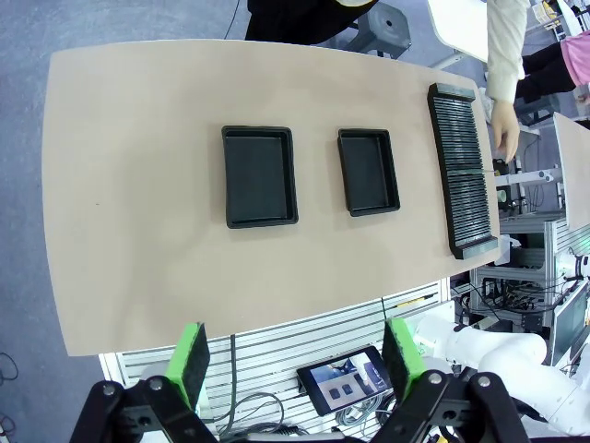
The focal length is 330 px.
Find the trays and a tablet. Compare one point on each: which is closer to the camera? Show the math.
Trays: pixel (260, 174), depth ≈ 64.2 cm
Tablet: pixel (345, 379), depth ≈ 79.4 cm
Compare the depths: 64.2 < 79.4
Closer: trays
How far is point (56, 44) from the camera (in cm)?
112.6
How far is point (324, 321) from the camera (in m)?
0.85
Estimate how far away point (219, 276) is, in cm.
61.0
